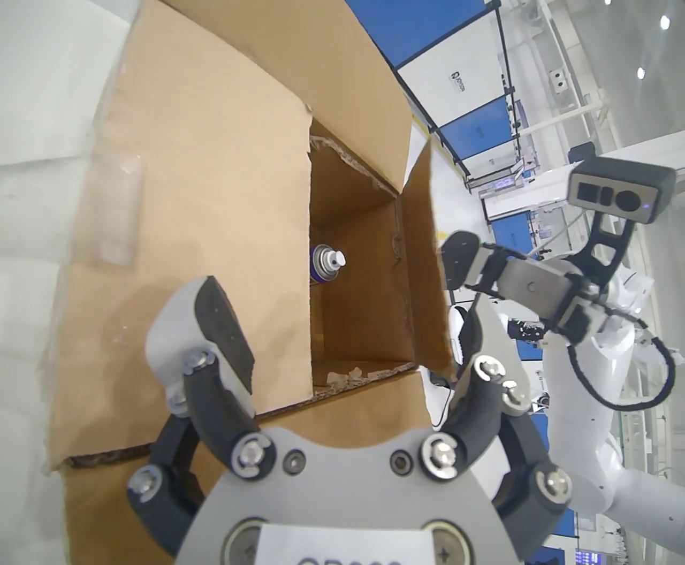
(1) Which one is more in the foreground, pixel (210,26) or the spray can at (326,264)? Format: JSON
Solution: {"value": "pixel (210,26)"}
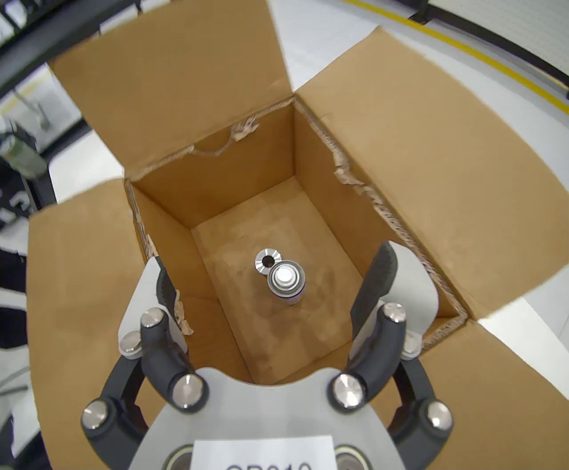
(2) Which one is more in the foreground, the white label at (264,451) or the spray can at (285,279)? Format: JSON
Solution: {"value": "white label"}
